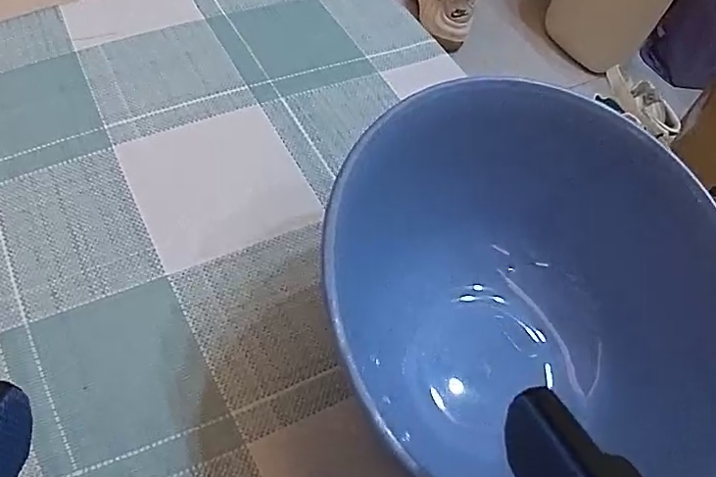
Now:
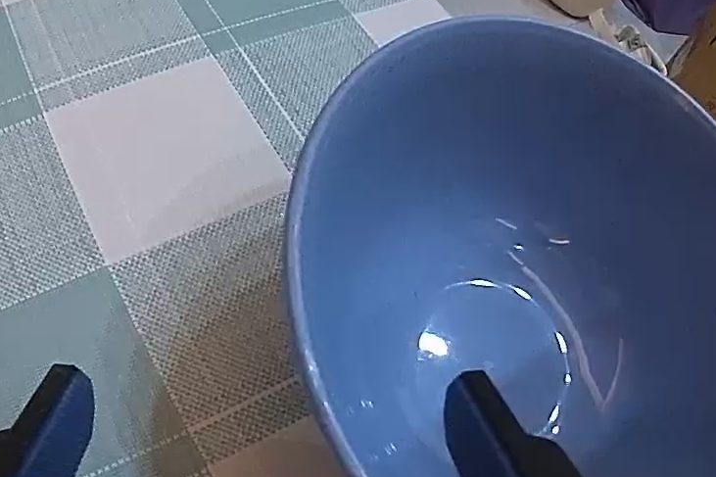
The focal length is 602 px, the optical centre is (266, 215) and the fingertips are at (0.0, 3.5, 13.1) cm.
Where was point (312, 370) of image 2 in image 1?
[351, 367]
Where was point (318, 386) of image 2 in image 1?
[358, 380]
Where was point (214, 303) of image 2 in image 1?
[258, 309]
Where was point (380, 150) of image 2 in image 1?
[397, 185]
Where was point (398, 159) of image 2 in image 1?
[412, 193]
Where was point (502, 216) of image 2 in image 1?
[498, 243]
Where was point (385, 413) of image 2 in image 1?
[402, 407]
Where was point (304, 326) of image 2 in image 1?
[340, 330]
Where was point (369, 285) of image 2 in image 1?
[387, 294]
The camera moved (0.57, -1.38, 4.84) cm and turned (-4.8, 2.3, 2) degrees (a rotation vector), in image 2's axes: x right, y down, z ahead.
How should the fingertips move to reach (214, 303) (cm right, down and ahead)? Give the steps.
In image 1: (258, 309)
Lens distortion: small
Without the rotation = (258, 309) rotated by (4.8, -2.3, -2) degrees = (236, 259)
Disparity in y = 259 - 303 = -44 px
Pixels from centre = 259 - 215 = 44 px
Depth = (focal length × move down - pixels from centre × move ahead) / disparity = (602 × (-1.38) - 44 × 4.84) / (-44) = (-830.76 - 212.96) / (-44) = -1043.72 / (-44) = 23.7 cm
Right of the camera = (x - centre x) × depth / focal length = (214 - 266) × 23.7 / 602 = -2.0 cm
Down from the camera = (y - centre y) × depth / focal length = (303 - 215) × 23.7 / 602 = 3.5 cm
Offset = (right, down, depth) - fingertips = (-2.0, 3.5, 23.7) - (0.0, 3.5, 13.1) = (-2.0, 0.0, 10.6) cm
Between the fingers? no
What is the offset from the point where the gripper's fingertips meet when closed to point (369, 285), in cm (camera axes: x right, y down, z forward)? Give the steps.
In image 1: (387, 294)
Lens distortion: small
Without the rotation = (387, 294) rotated by (4.8, -2.3, -2) degrees = (363, 239)
Disparity in y = 239 - 285 = -46 px
Pixels from centre = 239 - 215 = 24 px
Depth = (focal length × move down - pixels from centre × move ahead) / disparity = (602 × (-1.38) - 24 × 4.84) / (-46) = (-830.76 - 116.16) / (-46) = -946.92 / (-46) = 20.6 cm
Right of the camera = (x - centre x) × depth / focal length = (369 - 266) × 20.6 / 602 = 3.5 cm
Down from the camera = (y - centre y) × depth / focal length = (285 - 215) × 20.6 / 602 = 2.4 cm
Offset = (right, down, depth) - fingertips = (3.5, 2.4, 20.6) - (0.0, 3.5, 13.1) = (3.5, -1.1, 7.5) cm
Between the fingers? no
